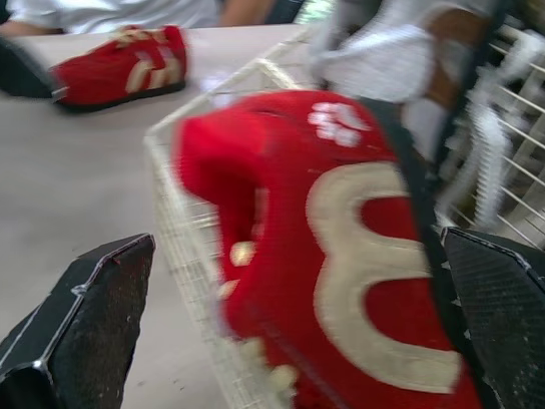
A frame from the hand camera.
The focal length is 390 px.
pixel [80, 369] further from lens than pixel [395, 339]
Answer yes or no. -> No.
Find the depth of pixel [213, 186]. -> From where the picture was taken, pixel [213, 186] is about 131 millimetres away.
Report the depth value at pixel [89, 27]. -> From the lens, pixel [89, 27] is about 753 millimetres away.
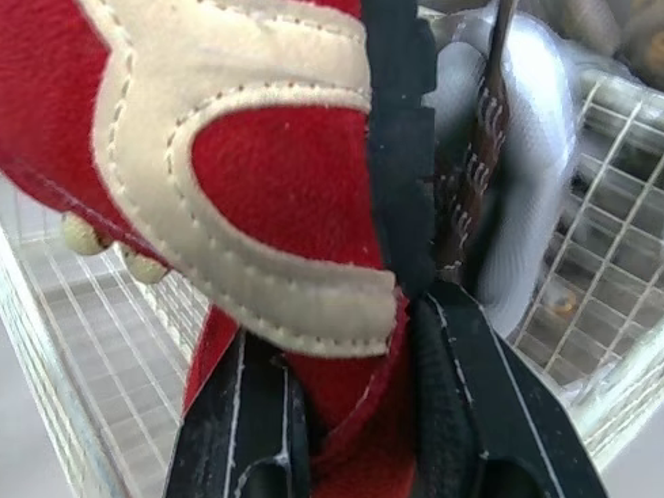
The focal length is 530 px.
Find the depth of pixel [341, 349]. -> From where the picture was taken, pixel [341, 349] is about 68 millimetres away.
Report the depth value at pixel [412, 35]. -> From the lens, pixel [412, 35] is about 72 millimetres away.
